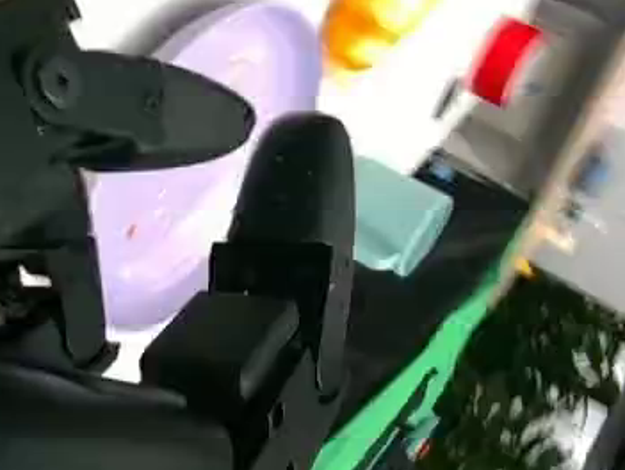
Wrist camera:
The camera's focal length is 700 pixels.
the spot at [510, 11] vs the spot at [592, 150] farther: the spot at [592, 150]
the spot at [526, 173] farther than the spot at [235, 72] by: 2.12 m
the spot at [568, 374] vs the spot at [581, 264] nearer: the spot at [581, 264]
